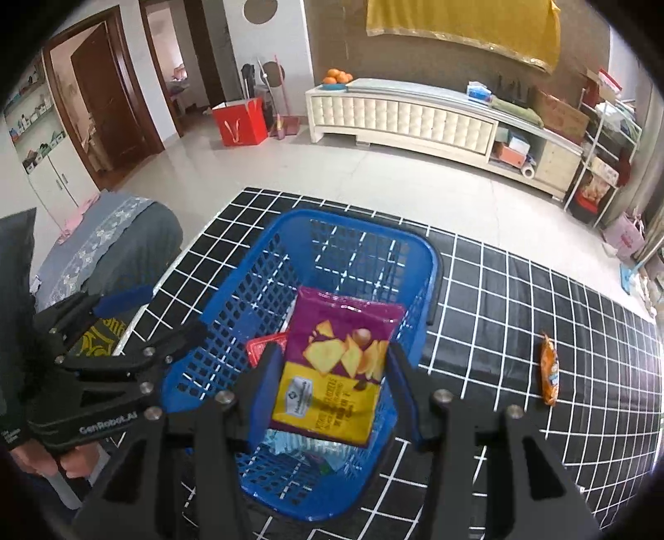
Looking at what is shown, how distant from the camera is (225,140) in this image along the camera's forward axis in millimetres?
1671

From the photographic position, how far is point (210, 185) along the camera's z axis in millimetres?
1422

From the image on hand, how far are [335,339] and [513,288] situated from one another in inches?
14.31

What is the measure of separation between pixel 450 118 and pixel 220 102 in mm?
3079

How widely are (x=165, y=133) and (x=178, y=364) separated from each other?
10.158 feet

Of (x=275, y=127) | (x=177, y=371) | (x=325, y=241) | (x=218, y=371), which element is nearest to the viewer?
(x=177, y=371)

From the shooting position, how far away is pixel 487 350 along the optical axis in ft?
0.95

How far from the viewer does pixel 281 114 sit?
5.723 ft

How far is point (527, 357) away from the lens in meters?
0.27

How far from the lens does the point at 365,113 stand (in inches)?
50.09

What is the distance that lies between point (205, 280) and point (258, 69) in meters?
1.95

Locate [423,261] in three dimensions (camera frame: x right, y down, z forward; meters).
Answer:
(0.087, -0.020, 0.234)

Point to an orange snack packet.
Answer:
(549, 370)

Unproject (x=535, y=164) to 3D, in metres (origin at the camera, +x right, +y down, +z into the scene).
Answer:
(1.208, -0.705, 1.029)

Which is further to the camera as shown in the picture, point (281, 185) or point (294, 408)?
point (281, 185)

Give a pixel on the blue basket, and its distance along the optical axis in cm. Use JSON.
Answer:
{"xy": [233, 308], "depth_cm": 23.5}

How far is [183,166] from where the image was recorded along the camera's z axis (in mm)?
1689

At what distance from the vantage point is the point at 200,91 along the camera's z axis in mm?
2546

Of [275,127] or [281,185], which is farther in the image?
[275,127]
